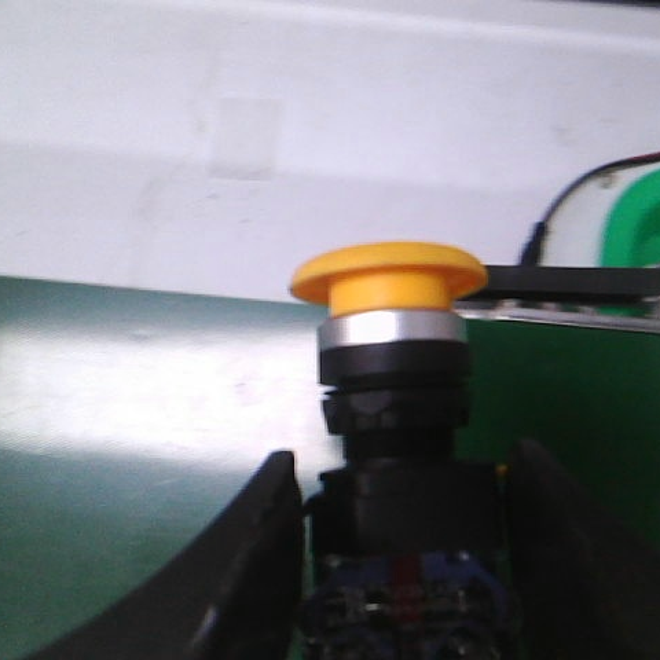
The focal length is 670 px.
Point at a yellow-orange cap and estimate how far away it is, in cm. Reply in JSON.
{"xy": [377, 275], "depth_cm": 11.5}
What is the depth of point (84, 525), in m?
0.223
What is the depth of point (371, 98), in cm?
32.7
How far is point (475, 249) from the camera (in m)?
0.315
